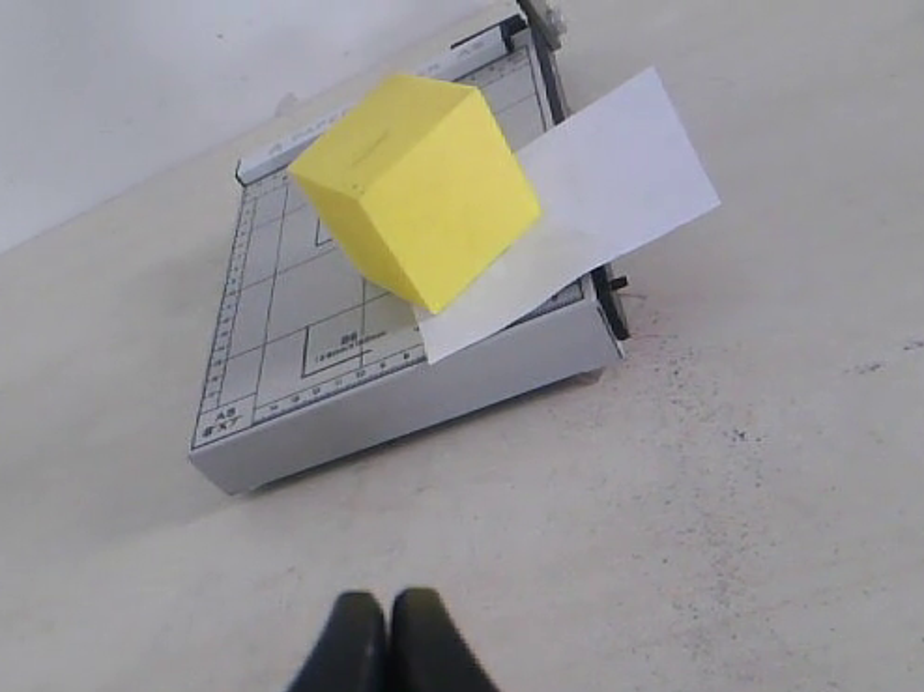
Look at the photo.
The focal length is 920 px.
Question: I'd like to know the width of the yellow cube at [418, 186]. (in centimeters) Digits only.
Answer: 8.0

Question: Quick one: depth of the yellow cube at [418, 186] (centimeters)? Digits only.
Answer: 33.2

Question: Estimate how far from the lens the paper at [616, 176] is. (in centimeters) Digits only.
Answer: 35.2

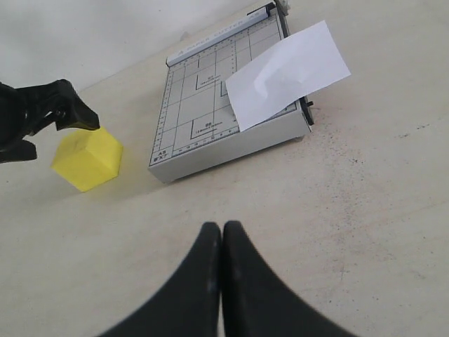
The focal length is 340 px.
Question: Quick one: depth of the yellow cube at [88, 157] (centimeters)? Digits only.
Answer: 44.5

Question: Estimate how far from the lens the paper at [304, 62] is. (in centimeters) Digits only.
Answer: 35.5

